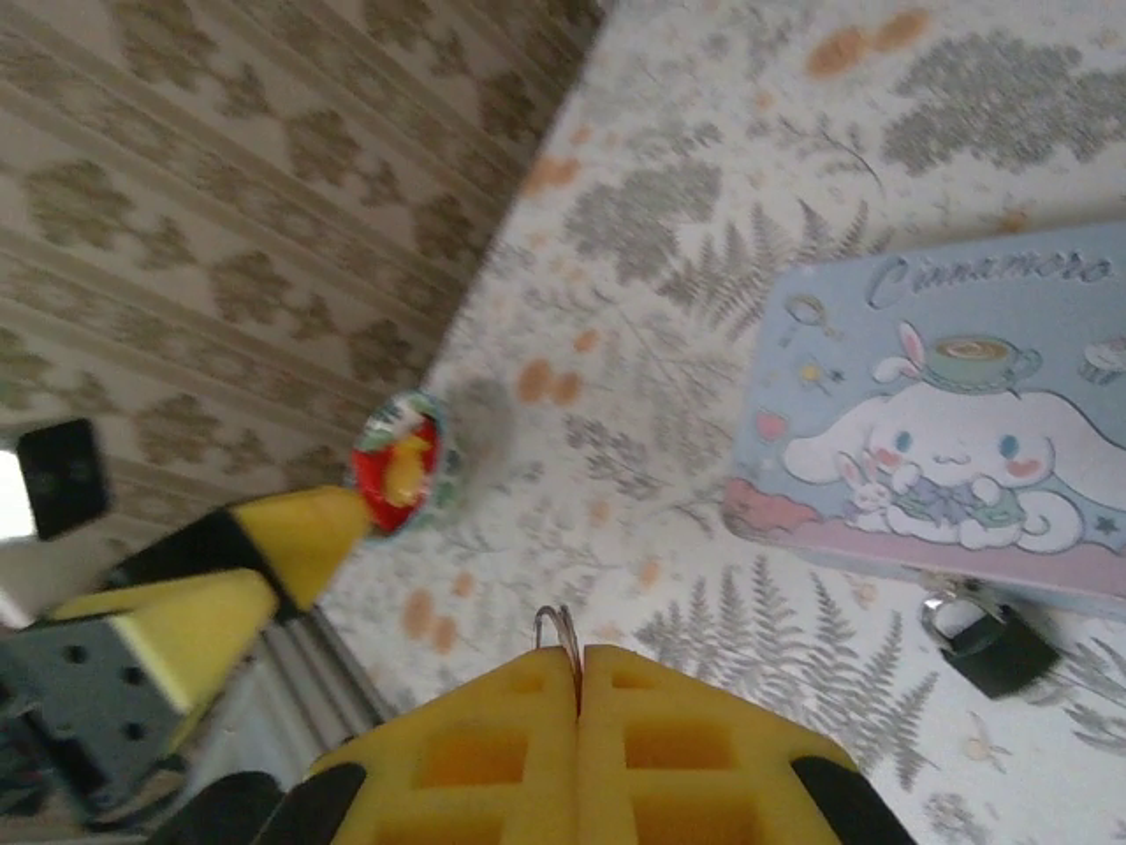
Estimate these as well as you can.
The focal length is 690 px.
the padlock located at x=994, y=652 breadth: 3.1 cm
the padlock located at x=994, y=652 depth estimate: 25.6 cm
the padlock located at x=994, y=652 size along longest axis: 4.7 cm
